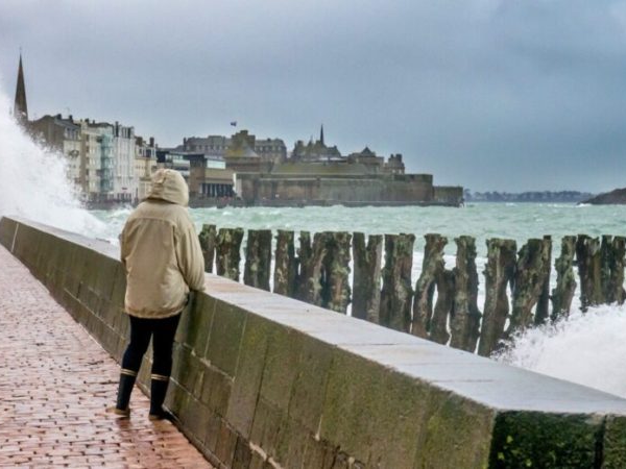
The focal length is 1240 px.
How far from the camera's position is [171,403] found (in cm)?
800

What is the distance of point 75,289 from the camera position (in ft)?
48.6

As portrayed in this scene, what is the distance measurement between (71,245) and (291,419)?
1131 cm

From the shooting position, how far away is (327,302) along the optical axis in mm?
26324

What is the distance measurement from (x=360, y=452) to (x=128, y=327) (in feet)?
19.9

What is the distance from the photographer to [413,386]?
399 centimetres

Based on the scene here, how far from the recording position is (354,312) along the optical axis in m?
24.9

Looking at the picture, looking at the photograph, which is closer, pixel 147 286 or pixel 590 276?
pixel 147 286

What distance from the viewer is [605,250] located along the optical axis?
26.7 metres

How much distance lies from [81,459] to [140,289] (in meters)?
1.25

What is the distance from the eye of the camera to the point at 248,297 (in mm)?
7201

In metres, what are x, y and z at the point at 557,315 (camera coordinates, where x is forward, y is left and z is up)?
(23.22, -4.58, -1.51)

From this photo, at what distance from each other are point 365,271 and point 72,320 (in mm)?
11563

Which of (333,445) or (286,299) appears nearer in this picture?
(333,445)

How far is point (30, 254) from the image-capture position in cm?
2444

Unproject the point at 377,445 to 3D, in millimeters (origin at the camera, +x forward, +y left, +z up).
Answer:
(4236, -219, -723)

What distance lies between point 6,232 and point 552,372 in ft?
61.6

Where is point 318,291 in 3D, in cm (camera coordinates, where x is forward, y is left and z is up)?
(2674, -12, -123)

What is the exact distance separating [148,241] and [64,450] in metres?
1.38

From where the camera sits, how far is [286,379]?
5.49 meters

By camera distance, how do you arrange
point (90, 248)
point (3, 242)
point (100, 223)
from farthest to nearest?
point (100, 223)
point (3, 242)
point (90, 248)

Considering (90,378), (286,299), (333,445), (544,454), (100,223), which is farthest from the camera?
(100,223)
